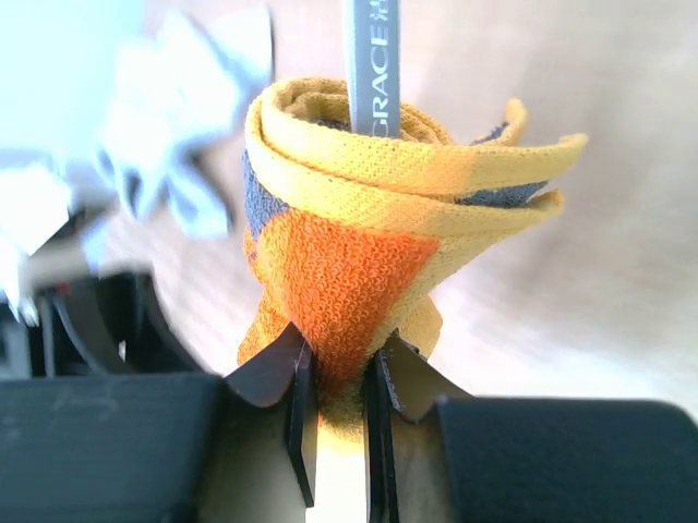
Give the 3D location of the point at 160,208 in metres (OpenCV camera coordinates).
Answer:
(-0.222, -0.061, 0.498)

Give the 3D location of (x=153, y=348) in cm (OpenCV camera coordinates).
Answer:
(-12.3, 5.4, 26.5)

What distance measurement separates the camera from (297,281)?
9.0 centimetres

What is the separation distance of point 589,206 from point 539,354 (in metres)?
0.085

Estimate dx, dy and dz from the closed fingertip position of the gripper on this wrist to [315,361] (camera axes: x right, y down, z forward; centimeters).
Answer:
(-0.5, 0.5, -5.2)

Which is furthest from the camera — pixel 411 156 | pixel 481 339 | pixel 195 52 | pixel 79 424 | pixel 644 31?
pixel 195 52

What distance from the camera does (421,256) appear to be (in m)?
0.083

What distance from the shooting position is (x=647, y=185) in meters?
0.206

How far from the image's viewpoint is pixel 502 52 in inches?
9.76

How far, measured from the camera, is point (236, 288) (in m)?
0.412

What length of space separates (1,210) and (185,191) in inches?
8.32

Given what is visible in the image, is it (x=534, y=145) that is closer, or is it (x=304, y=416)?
(x=304, y=416)

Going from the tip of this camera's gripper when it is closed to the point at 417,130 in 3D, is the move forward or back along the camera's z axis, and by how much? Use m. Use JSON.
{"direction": "back", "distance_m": 0.022}

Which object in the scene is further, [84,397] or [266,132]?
[266,132]

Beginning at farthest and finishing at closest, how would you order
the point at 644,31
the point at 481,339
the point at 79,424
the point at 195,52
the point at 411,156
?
the point at 195,52 → the point at 481,339 → the point at 644,31 → the point at 411,156 → the point at 79,424

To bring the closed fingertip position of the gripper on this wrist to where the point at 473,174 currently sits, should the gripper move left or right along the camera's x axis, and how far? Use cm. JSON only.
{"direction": "right", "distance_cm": 2.5}

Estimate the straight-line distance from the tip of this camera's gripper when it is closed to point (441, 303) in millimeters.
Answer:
142

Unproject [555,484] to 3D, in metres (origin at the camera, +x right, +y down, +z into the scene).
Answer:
(0.014, 0.016, 0.030)

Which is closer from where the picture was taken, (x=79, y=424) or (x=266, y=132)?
(x=79, y=424)

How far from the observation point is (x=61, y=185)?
21.2cm

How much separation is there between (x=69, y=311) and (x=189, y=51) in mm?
345

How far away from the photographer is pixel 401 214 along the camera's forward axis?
7.7cm

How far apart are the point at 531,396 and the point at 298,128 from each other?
22.3 cm

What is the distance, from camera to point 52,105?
55.3 cm

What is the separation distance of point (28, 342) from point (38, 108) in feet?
1.576

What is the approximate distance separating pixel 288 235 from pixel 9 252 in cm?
20.2

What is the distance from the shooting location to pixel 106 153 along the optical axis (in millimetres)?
483
